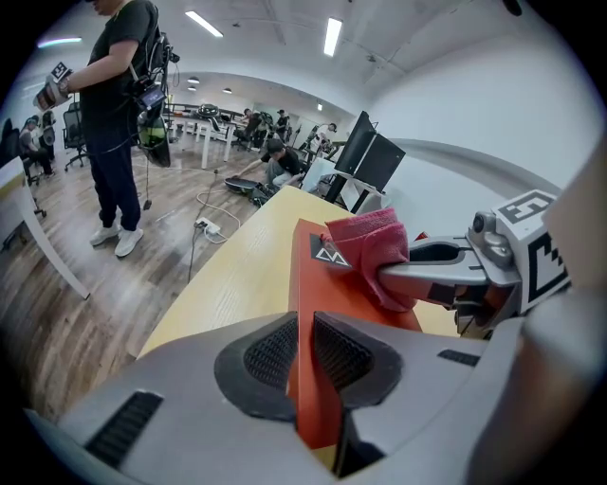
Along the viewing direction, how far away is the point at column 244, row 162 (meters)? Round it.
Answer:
2.7 metres
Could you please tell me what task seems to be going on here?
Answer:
A flat item on the table seems to be getting wiped with a cloth held in a second gripper.
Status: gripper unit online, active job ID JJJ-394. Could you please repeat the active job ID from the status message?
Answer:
The active job ID is JJJ-394.
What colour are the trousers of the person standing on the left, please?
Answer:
The standing person's trousers are dark, close to navy or black.
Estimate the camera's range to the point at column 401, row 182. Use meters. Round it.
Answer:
1.5 metres
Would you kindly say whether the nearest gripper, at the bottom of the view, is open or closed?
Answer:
It is nearly closed, with only a narrow gap between its fingers.
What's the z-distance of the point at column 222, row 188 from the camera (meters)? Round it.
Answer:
1.6 metres
